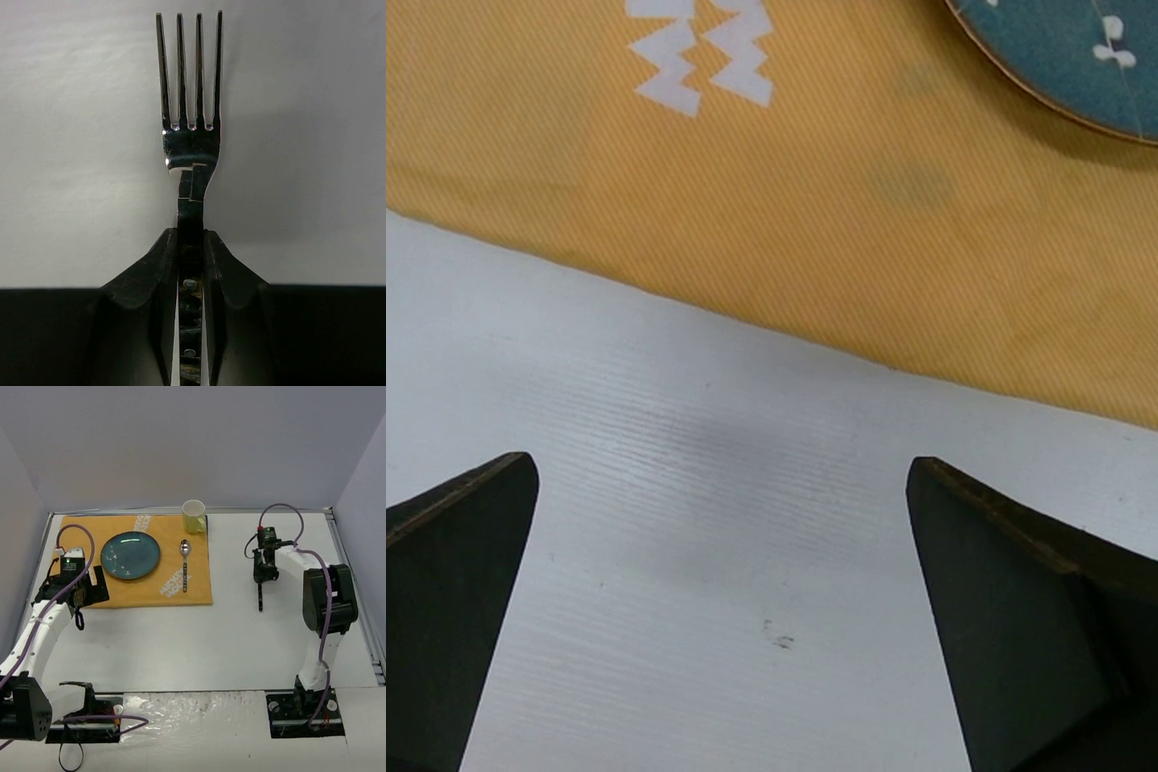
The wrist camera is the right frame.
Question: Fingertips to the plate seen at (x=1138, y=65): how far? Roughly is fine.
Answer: Close to 20 cm.

